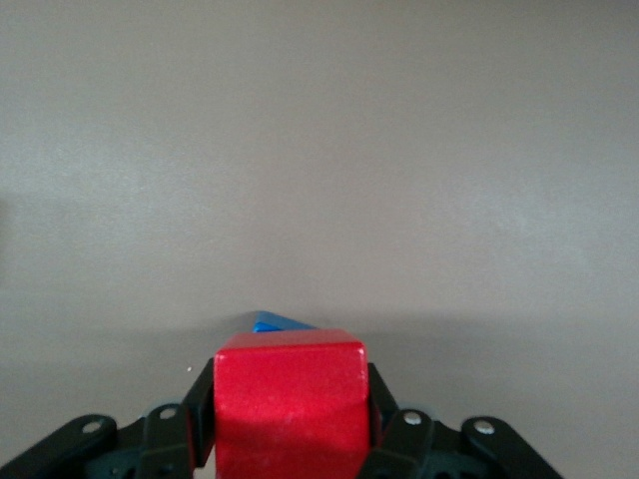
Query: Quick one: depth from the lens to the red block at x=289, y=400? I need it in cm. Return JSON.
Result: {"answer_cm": 12.5}
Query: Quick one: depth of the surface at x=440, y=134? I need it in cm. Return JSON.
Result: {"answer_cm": 24.7}
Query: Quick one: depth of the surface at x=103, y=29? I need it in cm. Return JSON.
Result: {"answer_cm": 22.9}
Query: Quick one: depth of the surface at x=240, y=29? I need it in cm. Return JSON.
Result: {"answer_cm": 23.7}
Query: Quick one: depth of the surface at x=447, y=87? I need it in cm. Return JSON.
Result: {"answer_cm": 24.9}
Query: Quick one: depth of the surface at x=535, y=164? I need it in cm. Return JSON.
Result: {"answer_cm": 25.3}
